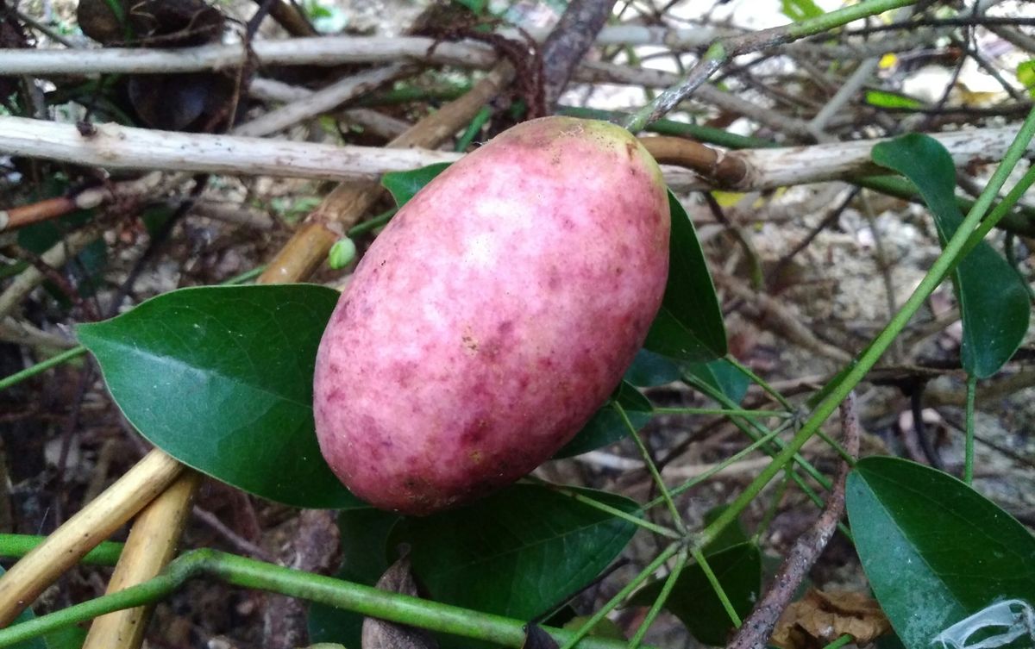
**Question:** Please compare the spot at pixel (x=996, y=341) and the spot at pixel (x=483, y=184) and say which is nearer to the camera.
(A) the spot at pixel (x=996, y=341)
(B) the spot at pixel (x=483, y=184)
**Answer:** (B) the spot at pixel (x=483, y=184)

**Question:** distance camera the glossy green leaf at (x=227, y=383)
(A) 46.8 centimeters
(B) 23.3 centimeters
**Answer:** (B) 23.3 centimeters

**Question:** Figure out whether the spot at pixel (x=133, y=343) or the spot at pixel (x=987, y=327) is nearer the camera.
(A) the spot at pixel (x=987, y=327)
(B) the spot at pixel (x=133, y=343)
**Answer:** (B) the spot at pixel (x=133, y=343)

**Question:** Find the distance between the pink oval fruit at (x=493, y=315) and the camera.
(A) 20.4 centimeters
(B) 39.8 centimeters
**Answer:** (A) 20.4 centimeters

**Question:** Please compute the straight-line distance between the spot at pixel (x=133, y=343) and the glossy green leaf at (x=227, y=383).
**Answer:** 1.9 centimeters

